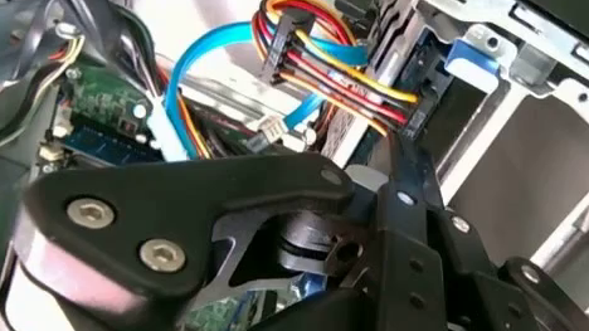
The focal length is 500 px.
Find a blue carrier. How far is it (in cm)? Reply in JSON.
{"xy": [468, 54], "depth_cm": 15.3}
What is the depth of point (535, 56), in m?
0.160
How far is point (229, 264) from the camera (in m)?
0.097
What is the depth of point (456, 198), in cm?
32.8
